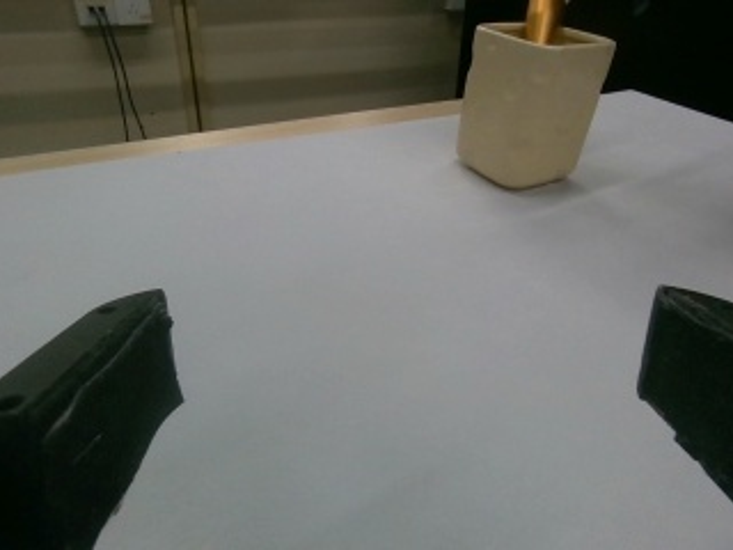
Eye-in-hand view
What distance separates the point at 88,287 from the point at 454,278? Give it in inches. 8.1
Is the point at 88,287 more than 30 inches from where the picture was taken? Write 1 for yes and 0 for no. 0
What's the distance to the point at 53,173 from the camera position? Give it in inches. 14.6
distance camera the point at 328,317
Give it in inches. 10.3
Need depth of the point at 241,111 from the camera. Give it in inches. 60.7
